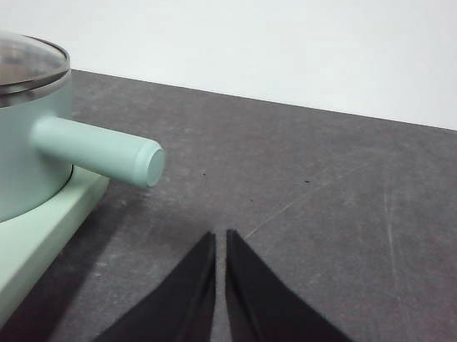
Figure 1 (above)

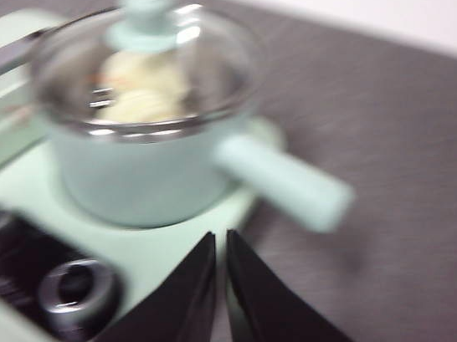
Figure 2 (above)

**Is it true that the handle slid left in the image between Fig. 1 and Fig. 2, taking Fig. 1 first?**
no

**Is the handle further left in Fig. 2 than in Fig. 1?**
no

